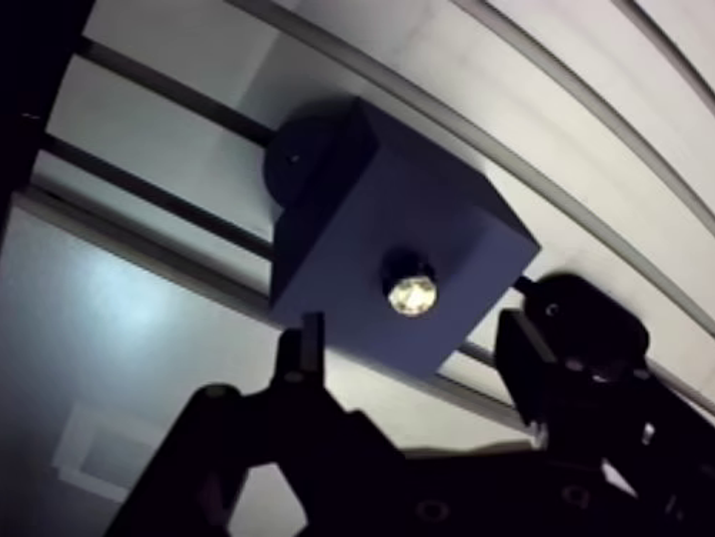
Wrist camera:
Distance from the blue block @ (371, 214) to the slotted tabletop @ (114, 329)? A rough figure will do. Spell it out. Sixteen centimetres.
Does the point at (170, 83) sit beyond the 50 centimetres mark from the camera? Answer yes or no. No.
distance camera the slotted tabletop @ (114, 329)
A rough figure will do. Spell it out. Twenty-six centimetres.
